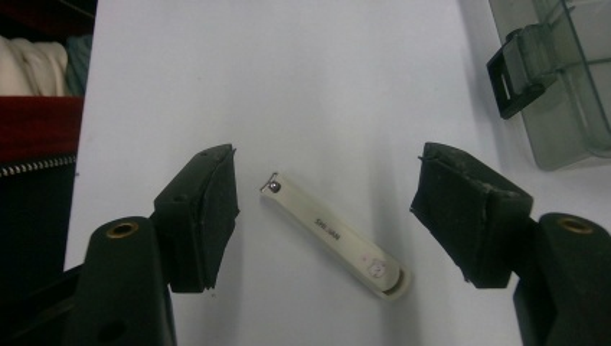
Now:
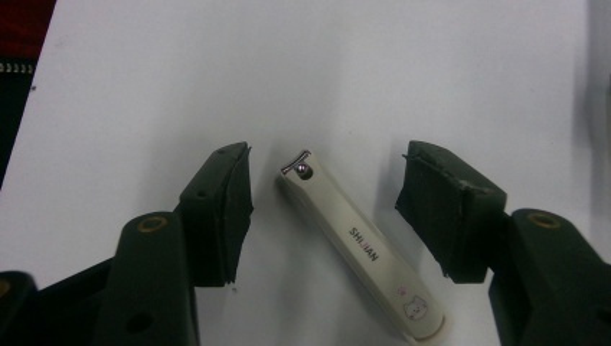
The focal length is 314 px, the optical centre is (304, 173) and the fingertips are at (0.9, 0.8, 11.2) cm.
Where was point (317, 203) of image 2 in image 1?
[287, 207]
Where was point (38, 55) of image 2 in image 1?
[76, 146]
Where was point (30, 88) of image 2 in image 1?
[75, 175]
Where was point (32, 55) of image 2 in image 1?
[71, 148]
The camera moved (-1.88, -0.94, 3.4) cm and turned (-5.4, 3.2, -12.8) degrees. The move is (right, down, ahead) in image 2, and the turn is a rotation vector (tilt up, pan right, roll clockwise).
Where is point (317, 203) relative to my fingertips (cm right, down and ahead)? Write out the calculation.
Match in image 1: (287, 207)
Lens distortion: small
Without the rotation = (287, 207) rotated by (5.4, -3.2, 12.8) degrees = (266, 171)
Shift in x = 266 - 317 = -51 px
Pixels from centre = 266 - 304 = -38 px
Depth = (focal length * move right - pixels from centre * move ahead) / shift = (314 * (-1.88) - (-38) * 3.4) / (-51) = (-590.32 - (-129.2)) / (-51) = -461.12 / (-51) = 9.0 cm
Right of the camera = (x - centre x) * depth / focal length = (317 - 304) * 9.0 / 314 = 0.4 cm
Down from the camera = (y - centre y) * depth / focal length = (203 - 173) * 9.0 / 314 = 0.9 cm
From the fingertips = (right, down, depth) - fingertips = (0.4, 0.9, 9.0) - (0.9, 0.8, 11.2) = (-0.5, 0.1, -2.2) cm
Between the fingers? yes
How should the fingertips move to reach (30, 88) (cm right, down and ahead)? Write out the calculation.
Match in image 1: (75, 175)
Lens distortion: small
Without the rotation = (75, 175) rotated by (5.4, -3.2, 12.8) degrees = (53, 89)
Shift in x = 53 - 30 = 23 px
Pixels from centre = 53 - 304 = -251 px
Depth = (focal length * move right - pixels from centre * move ahead) / shift = (314 * (-1.88) - (-251) * 3.4) / 23 = (-590.32 - (-853.4)) / 23 = 263.08 / 23 = 11.4 cm
Right of the camera = (x - centre x) * depth / focal length = (30 - 304) * 11.4 / 314 = -9.9 cm
Down from the camera = (y - centre y) * depth / focal length = (88 - 173) * 11.4 / 314 = -3.1 cm
From the fingertips = (right, down, depth) - fingertips = (-9.9, -3.1, 11.4) - (0.9, 0.8, 11.2) = (-10.8, -3.9, 0.2) cm
Between the fingers? no
